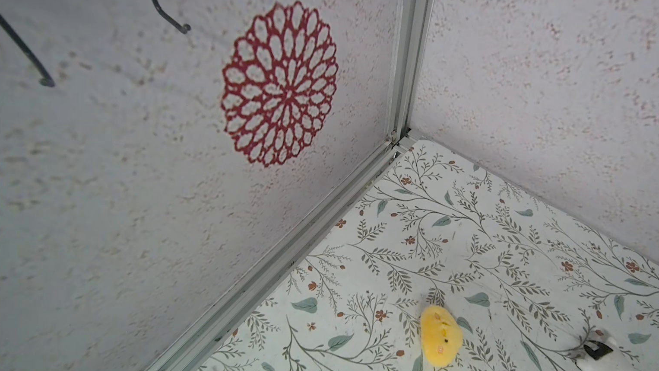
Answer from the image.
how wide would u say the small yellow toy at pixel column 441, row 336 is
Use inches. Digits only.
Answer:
1.9
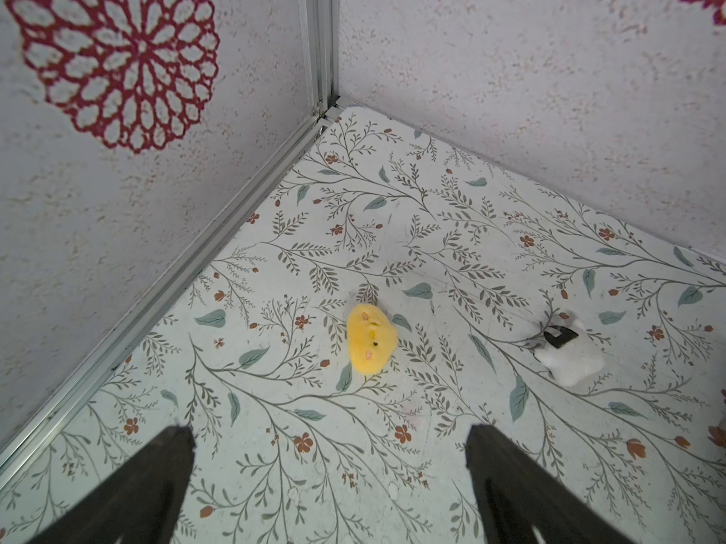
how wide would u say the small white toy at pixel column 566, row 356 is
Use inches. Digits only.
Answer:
1.8
